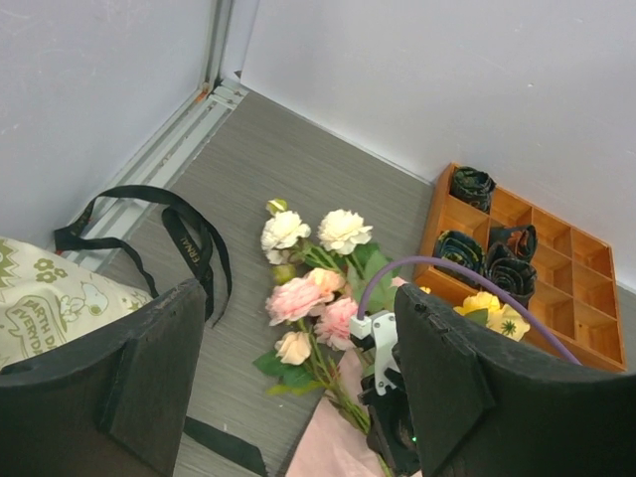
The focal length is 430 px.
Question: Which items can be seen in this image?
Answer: Flowers, a compartmented box holding dark rolled items, a patterned fabric item, dark straps, a purple cable and gripper fingers are visible.

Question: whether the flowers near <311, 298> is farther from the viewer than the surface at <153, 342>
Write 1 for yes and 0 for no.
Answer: 1

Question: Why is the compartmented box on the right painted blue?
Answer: The compartmented box is not blue; it is an orange-brown colour.

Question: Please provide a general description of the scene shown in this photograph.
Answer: The photograph looks down on a grey surface bordered by pale panels, with several items spread across it. Some flowers lie near the centre, with a divided wooden box to the right and a patterned fabric item with a dark strap to the left. Dark gripper fingers extend into the view from the bottom.

